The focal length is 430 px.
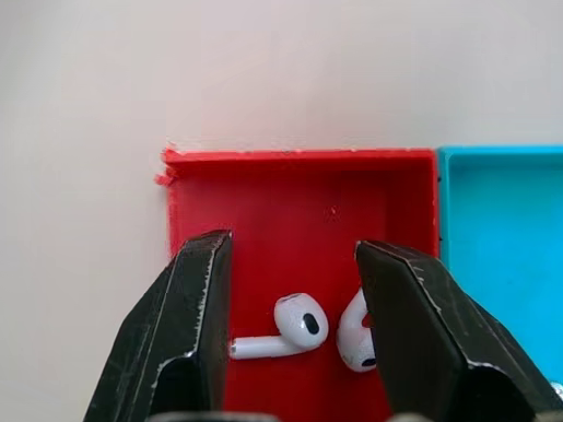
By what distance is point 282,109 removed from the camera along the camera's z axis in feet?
0.494

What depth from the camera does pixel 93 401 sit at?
57mm

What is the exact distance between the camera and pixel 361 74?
0.155m

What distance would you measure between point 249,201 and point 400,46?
0.078 m

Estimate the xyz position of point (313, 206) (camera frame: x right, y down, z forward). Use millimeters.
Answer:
(11, -2, 149)

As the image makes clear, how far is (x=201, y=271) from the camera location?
0.074 m

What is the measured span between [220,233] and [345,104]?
75mm

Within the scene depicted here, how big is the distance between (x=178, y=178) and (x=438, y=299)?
0.096 metres

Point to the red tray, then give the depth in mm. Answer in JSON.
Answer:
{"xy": [249, 201], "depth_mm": 146}

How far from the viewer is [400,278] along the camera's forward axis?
0.254ft

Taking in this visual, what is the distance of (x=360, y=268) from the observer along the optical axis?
4.20 inches

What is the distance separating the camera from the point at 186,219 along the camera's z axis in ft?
0.467

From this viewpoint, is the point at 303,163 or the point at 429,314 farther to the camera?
the point at 303,163

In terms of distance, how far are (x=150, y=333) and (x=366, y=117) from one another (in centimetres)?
11.6

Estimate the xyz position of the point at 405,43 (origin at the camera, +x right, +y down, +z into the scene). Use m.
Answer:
(0.044, -0.060, 0.157)

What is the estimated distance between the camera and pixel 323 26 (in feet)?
0.504

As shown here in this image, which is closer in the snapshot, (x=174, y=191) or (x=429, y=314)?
(x=429, y=314)

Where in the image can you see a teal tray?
(518,245)

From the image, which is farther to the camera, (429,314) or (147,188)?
(147,188)
